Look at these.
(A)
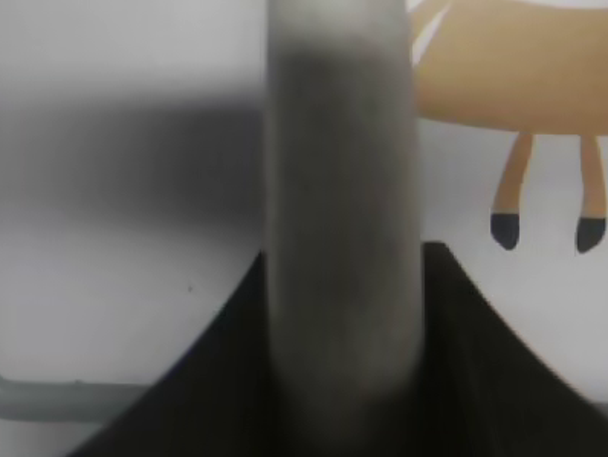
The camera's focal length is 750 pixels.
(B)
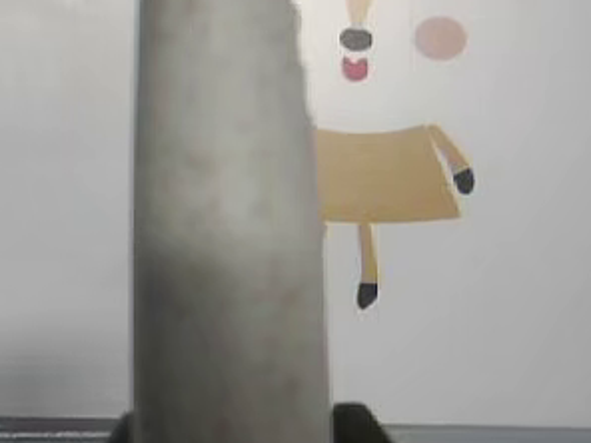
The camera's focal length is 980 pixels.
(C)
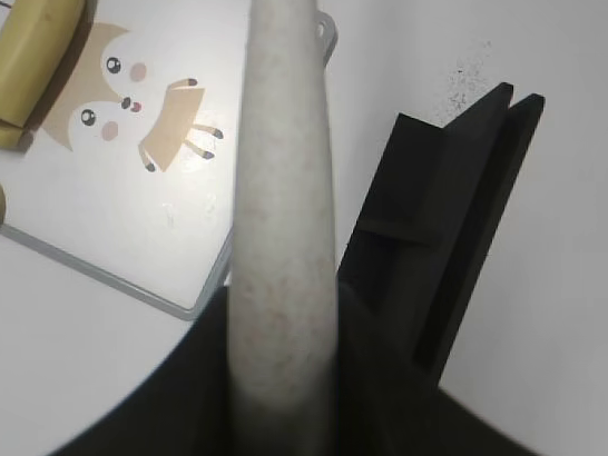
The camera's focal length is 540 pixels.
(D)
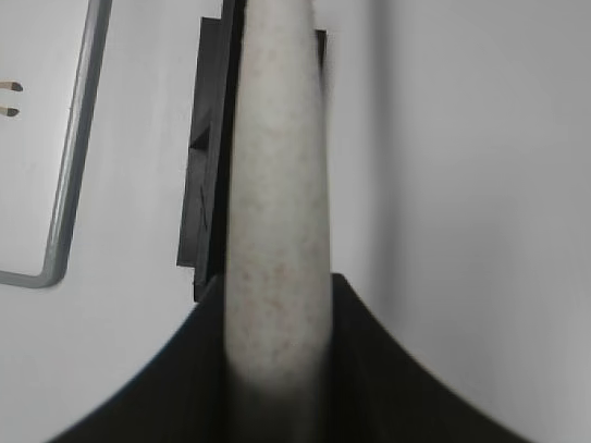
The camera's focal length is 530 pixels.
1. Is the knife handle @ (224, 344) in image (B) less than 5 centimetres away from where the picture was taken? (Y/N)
N
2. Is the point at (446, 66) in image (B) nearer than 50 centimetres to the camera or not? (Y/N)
Y
